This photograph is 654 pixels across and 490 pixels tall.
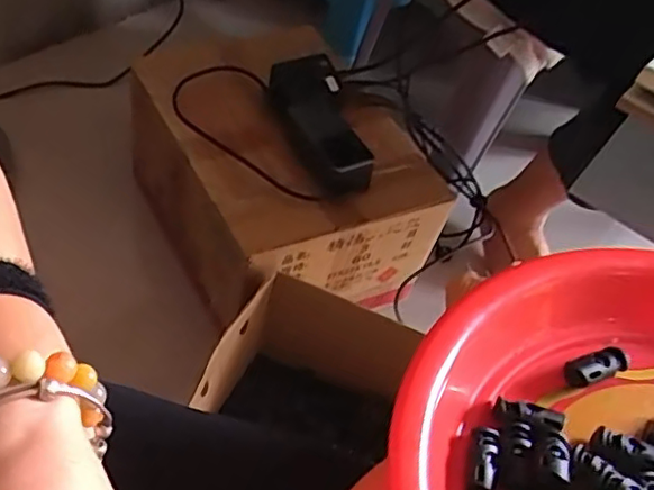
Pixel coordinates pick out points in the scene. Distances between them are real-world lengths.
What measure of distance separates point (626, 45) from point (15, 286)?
1.001 meters

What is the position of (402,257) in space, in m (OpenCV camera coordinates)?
(0.092, 0.019, 0.892)

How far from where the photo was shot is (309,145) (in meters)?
0.819

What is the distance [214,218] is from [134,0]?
695 millimetres

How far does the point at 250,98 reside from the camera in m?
0.891

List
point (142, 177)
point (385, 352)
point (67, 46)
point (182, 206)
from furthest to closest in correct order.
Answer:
point (67, 46) > point (142, 177) > point (182, 206) > point (385, 352)

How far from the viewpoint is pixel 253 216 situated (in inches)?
29.90

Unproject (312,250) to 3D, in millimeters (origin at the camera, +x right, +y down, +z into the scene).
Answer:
(-19, 7, 775)

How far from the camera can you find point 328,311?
2.482 ft

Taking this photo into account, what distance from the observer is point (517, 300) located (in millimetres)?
326

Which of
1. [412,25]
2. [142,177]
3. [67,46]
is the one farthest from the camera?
[67,46]

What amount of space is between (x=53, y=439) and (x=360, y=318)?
585mm

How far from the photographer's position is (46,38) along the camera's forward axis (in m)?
1.241

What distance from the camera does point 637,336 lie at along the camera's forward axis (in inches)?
13.55

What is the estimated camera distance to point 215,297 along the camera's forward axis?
33.25 inches

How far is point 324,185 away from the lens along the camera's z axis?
2.622ft

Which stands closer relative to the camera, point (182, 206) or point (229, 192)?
point (229, 192)

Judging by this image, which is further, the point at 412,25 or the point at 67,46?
the point at 67,46

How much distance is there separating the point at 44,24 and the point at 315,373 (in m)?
0.854

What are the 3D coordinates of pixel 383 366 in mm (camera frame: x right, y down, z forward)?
(61, 138, 769)

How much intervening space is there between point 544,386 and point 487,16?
707mm

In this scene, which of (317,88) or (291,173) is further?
(317,88)

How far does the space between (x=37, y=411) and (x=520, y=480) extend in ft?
0.620
